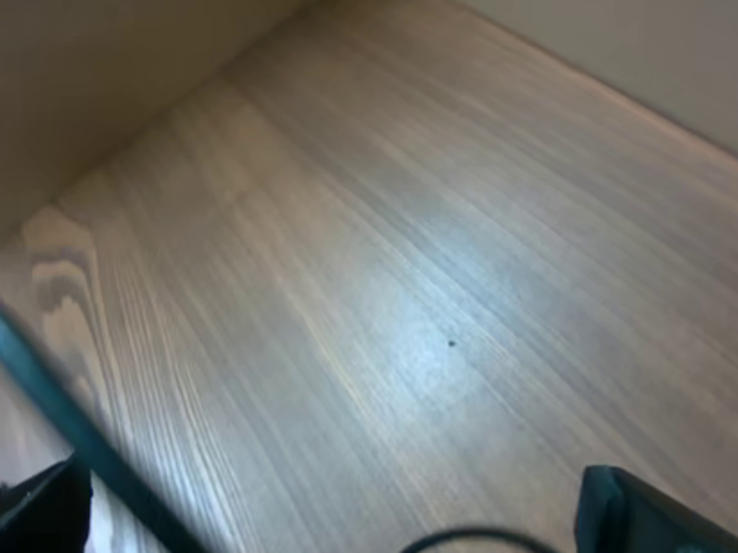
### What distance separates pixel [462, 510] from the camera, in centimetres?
42.7

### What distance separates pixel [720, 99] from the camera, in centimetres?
47.5

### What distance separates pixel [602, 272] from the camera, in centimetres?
48.5

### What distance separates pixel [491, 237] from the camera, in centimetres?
53.8

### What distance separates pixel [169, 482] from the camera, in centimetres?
52.3

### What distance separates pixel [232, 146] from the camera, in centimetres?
74.0

